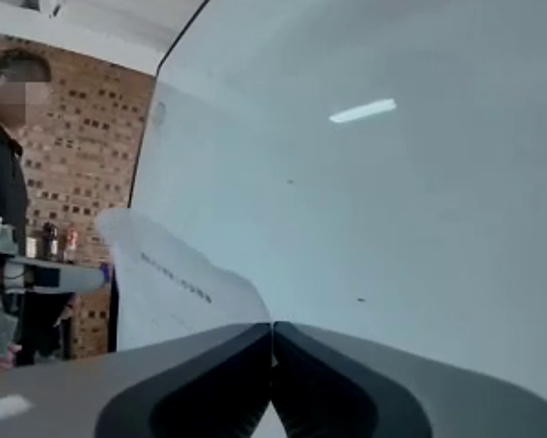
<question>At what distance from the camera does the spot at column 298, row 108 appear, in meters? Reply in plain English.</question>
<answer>Looks like 0.190 m.</answer>
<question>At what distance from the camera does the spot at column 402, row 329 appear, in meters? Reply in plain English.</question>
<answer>Looks like 0.117 m.</answer>
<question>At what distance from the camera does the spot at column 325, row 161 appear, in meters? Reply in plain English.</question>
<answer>Looks like 0.165 m.</answer>
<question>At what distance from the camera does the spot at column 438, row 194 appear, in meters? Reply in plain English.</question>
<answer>Looks like 0.111 m.</answer>
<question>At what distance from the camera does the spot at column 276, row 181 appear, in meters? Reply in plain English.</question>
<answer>Looks like 0.201 m.</answer>
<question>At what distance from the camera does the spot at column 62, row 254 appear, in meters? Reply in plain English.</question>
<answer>Looks like 1.389 m.</answer>
